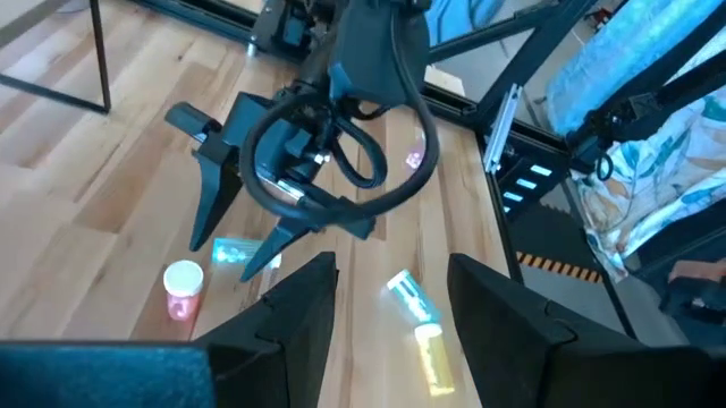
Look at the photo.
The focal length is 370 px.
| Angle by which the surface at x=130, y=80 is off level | 0 degrees |
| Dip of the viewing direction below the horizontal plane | 45 degrees |
